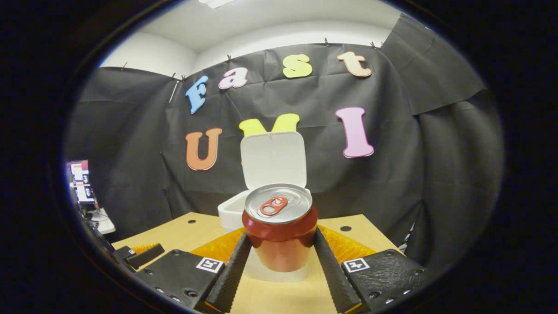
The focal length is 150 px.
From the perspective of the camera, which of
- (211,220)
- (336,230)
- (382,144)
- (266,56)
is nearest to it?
(336,230)

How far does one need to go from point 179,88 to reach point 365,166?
1648 millimetres

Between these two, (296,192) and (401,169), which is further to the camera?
(401,169)

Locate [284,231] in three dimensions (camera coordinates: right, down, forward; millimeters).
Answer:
(3, 59, 90)

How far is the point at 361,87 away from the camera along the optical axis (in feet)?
2.139

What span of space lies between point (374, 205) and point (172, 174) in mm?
1372

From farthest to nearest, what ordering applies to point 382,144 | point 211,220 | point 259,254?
point 211,220, point 382,144, point 259,254

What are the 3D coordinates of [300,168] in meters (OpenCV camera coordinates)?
(0.060, 0.037, 0.407)

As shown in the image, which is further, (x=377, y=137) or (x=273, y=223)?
(x=377, y=137)

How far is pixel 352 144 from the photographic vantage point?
65.5 centimetres

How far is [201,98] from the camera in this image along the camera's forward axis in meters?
0.944

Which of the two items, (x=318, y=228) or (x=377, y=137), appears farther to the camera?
(x=377, y=137)

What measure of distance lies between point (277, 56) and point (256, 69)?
191 mm

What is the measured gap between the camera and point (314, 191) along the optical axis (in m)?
0.717

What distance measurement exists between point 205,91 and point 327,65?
0.914m

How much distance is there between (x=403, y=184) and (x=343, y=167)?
1.287 ft

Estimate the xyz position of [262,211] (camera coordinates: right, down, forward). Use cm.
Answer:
(-1.3, 4.5, 9.9)

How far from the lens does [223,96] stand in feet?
2.945

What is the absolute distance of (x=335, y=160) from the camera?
0.688 m

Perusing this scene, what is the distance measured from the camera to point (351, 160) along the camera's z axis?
66.0 cm

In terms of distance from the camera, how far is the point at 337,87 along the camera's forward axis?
70.6 centimetres

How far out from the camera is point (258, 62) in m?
0.866

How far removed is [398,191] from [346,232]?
0.400 m
